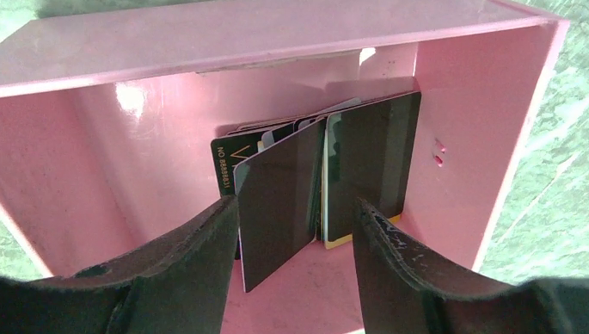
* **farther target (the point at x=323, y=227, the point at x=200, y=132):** The point at x=323, y=227.
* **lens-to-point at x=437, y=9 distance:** 12 centimeters.
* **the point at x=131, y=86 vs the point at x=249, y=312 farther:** The point at x=249, y=312.
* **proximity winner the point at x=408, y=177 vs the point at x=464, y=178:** The point at x=464, y=178.
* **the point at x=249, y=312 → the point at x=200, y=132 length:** 9 centimeters.
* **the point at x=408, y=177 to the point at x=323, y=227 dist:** 6 centimeters.
